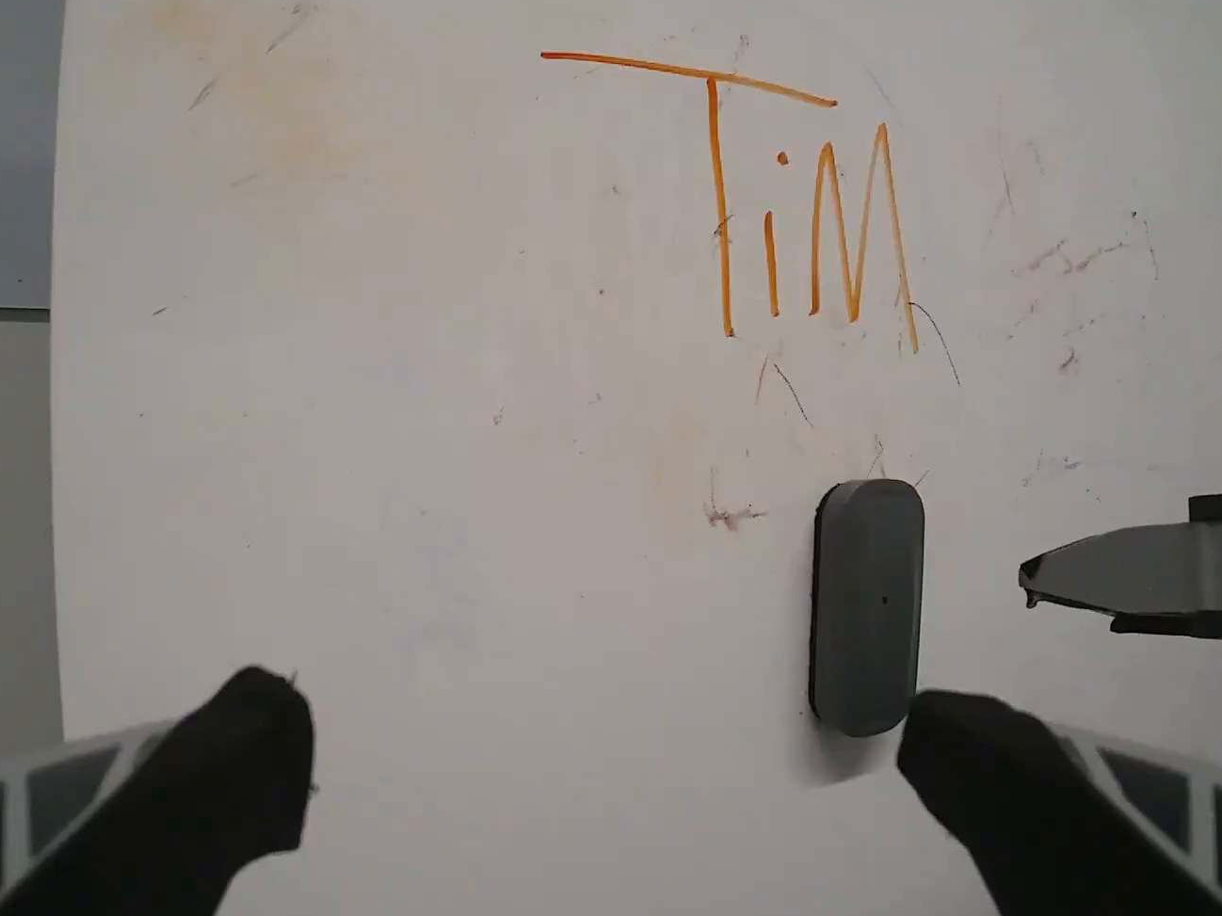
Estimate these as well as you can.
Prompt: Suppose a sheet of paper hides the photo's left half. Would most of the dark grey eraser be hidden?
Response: No

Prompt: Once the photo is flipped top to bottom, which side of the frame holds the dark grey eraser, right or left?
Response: Right

